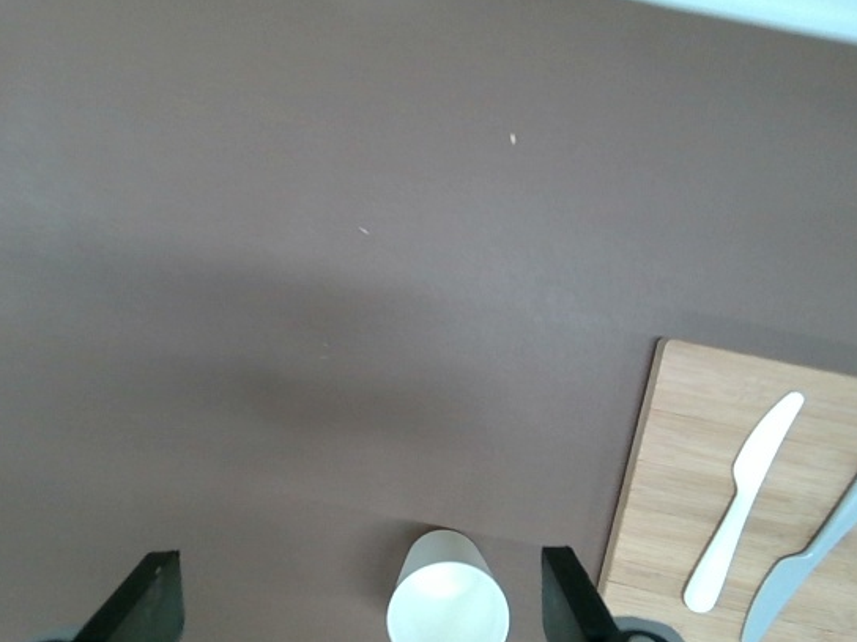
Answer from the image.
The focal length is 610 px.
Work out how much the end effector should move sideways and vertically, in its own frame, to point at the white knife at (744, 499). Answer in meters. 0.26 meters right, 0.09 meters down
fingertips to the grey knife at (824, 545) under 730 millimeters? yes
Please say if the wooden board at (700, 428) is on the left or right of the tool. right
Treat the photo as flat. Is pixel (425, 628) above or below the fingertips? below
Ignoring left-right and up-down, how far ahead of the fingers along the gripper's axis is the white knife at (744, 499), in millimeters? 258 millimeters
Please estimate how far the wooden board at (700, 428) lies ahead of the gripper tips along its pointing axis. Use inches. 10 inches
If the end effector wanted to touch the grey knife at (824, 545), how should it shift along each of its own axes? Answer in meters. 0.32 meters right, 0.12 meters down, 0.25 meters forward
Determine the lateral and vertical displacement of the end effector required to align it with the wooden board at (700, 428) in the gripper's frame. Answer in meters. 0.23 meters right, 0.04 meters down
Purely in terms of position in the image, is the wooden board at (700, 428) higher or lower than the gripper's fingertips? higher
